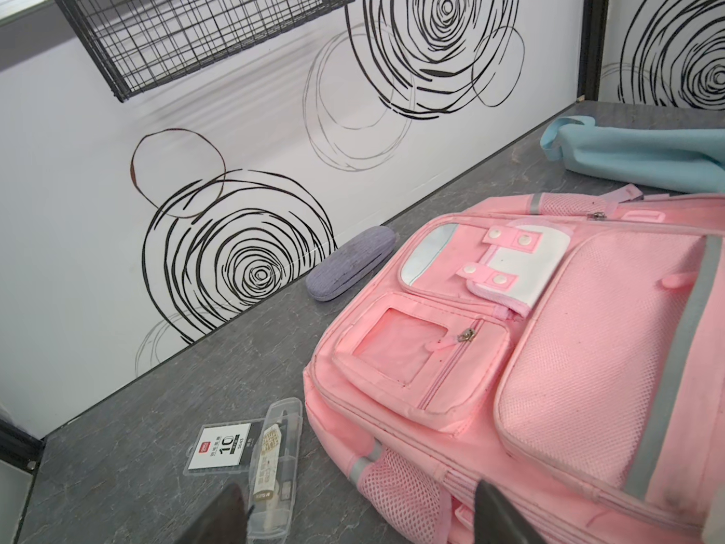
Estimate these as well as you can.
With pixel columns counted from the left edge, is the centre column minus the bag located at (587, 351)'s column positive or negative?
negative
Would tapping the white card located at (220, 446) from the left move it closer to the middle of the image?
yes
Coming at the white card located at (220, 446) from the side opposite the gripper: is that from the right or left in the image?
left
